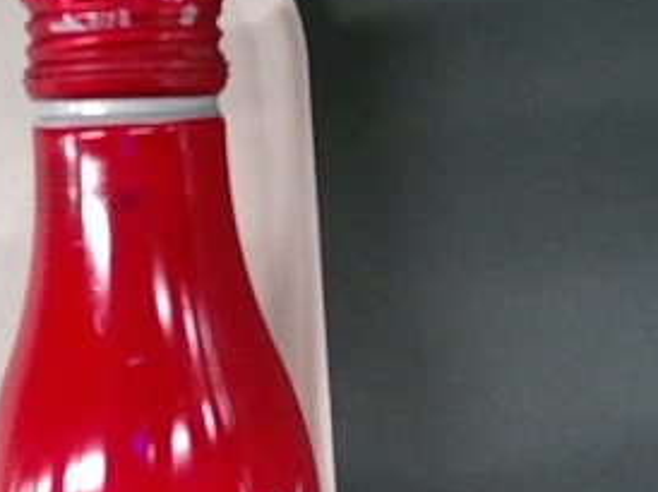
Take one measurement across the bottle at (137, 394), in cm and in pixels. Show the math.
Real span: about 3.9 cm
Edge pixels: (1, 394), (294, 394)
Apparent span = 294 - 1 = 293 px
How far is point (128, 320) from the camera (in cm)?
11.5
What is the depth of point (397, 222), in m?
0.184
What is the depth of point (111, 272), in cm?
11.6
